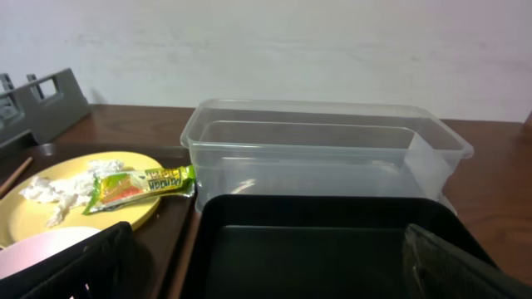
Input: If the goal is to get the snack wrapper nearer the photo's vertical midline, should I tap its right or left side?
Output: left
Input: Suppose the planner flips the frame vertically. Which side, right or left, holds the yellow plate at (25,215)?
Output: left
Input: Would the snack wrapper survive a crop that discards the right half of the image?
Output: yes
